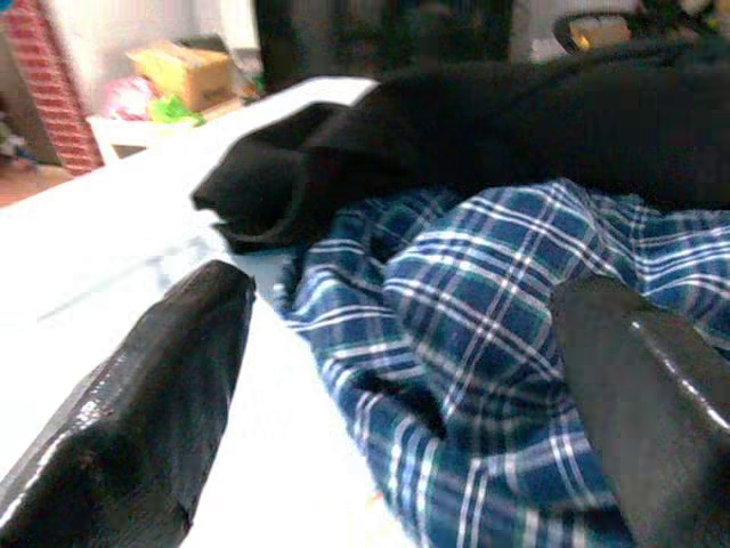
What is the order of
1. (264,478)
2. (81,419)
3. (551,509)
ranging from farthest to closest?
(264,478), (551,509), (81,419)

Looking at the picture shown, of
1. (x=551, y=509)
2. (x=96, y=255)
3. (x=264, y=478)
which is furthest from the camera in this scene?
(x=96, y=255)

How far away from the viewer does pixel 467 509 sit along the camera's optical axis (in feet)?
0.391

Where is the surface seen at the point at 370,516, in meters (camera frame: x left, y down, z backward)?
(-0.002, 0.078, -0.144)

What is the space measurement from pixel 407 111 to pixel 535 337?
0.390 ft

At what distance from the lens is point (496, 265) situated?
0.468 feet

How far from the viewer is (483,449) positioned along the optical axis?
13.2cm

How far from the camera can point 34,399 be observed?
195mm

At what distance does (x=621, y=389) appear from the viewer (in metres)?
0.074

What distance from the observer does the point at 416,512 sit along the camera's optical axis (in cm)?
12.0

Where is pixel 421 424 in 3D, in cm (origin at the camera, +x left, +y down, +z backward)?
(-1.7, 4.6, -13.5)

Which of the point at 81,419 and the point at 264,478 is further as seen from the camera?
the point at 264,478

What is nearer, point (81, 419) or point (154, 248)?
point (81, 419)

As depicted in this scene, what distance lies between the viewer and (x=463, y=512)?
0.119 meters

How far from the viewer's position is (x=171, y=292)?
0.270 feet

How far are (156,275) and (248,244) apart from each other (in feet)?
0.186

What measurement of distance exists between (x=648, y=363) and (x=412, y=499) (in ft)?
0.255

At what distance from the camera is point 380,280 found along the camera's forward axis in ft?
0.583

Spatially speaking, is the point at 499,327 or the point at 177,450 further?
the point at 499,327

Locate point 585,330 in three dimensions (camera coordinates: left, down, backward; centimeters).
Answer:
(-4.2, 1.2, -8.6)

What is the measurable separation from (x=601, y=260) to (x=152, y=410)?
0.135 meters

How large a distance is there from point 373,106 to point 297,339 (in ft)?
0.364
